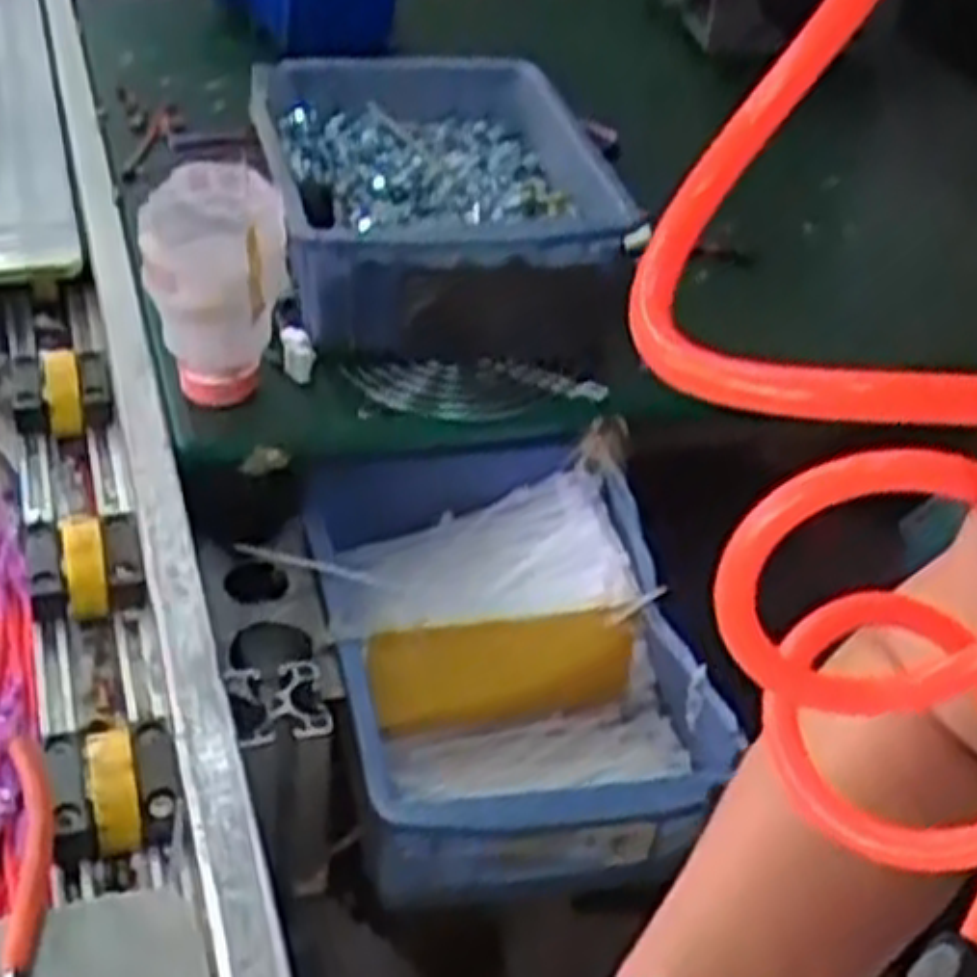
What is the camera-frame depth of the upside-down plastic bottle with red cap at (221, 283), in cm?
69.0
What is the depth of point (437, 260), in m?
0.794
